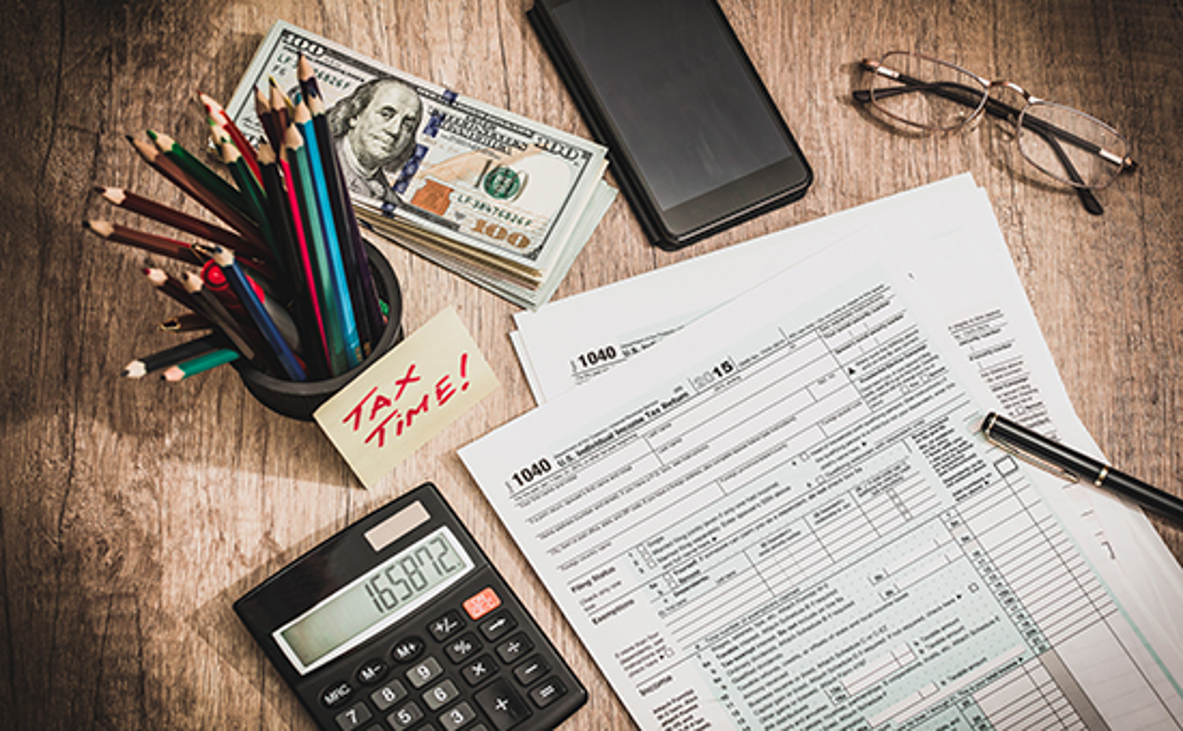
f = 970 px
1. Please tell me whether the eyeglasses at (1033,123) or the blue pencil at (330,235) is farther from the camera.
The eyeglasses
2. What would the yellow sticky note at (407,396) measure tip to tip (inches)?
2.8 inches
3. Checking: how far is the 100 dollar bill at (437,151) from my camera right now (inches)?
17.5 inches
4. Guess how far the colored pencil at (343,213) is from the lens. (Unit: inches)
13.2 inches
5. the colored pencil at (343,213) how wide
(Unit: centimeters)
0.6 centimeters
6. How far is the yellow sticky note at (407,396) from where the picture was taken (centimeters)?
40.4 centimeters
